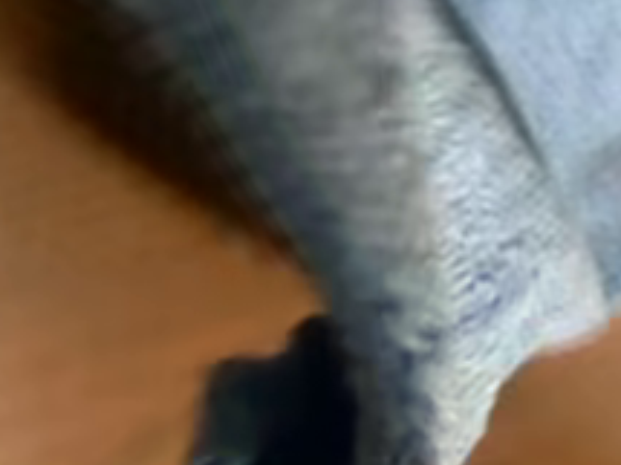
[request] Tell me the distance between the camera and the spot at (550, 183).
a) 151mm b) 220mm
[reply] b
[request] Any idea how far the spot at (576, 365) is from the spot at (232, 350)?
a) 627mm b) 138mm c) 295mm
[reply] b
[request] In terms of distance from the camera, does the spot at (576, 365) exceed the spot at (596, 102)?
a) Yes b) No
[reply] a
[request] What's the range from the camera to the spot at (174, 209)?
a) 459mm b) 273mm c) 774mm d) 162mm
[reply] d
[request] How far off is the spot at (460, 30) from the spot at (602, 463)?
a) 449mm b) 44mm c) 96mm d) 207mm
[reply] d
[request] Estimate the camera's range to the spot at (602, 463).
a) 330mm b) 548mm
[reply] a
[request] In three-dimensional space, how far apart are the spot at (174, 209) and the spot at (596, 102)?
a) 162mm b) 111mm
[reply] b
